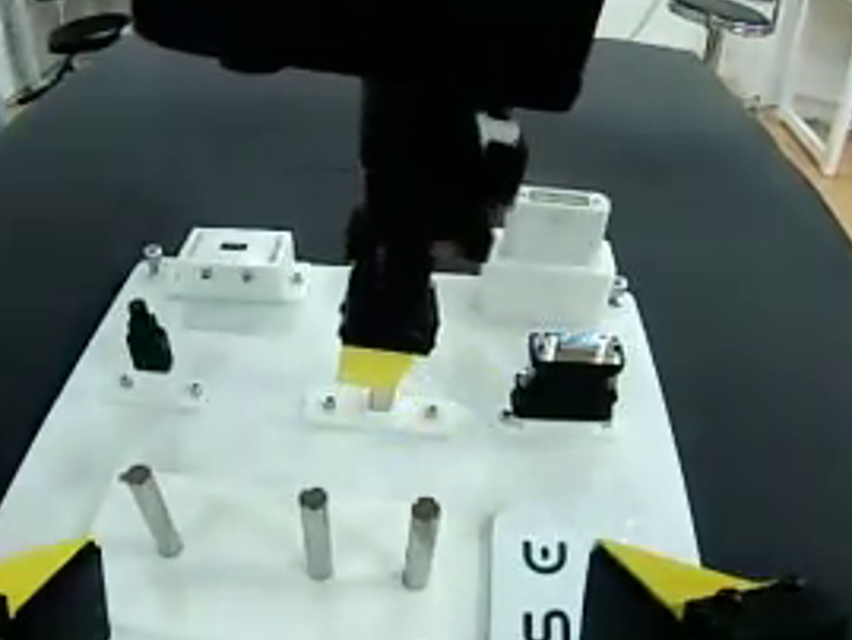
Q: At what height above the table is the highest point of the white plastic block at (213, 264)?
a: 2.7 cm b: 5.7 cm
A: a
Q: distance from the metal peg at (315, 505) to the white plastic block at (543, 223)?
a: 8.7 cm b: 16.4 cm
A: b
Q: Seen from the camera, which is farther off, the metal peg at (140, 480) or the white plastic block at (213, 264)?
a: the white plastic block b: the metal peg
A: a
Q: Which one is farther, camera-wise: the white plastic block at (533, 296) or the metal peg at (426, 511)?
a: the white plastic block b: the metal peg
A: a
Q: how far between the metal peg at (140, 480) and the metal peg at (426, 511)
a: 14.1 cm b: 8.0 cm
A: b
